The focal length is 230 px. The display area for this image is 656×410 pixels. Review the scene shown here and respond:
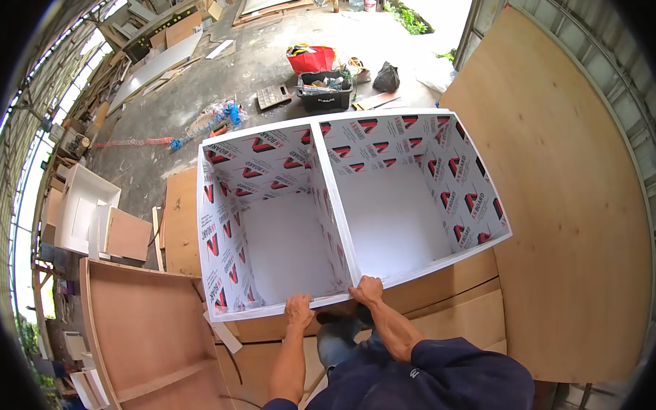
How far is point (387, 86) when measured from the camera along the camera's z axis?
1.756 metres

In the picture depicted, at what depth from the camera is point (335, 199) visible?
0.805 metres

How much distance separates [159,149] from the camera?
1820 millimetres

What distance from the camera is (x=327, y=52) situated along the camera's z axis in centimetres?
171.4

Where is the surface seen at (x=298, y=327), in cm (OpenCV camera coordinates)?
(-8.5, 34.5, 57.0)

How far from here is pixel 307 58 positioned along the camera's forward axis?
5.634 feet

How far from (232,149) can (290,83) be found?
1366mm

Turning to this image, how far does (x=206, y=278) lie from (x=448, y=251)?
4.411 ft

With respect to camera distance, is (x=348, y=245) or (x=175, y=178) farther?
(x=175, y=178)

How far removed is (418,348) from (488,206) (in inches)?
36.48

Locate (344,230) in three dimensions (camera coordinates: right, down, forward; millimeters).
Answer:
(55, 86, 767)

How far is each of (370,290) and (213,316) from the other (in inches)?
21.04

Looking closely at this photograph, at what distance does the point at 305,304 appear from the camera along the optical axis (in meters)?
0.647

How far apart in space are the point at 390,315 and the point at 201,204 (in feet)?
2.501

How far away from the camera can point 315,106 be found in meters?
1.742

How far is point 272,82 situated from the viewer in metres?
2.026

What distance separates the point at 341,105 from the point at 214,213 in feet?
4.483

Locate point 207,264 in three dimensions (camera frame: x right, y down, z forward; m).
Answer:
(-0.438, 0.210, 0.713)

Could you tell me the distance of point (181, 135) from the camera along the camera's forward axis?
6.118 ft
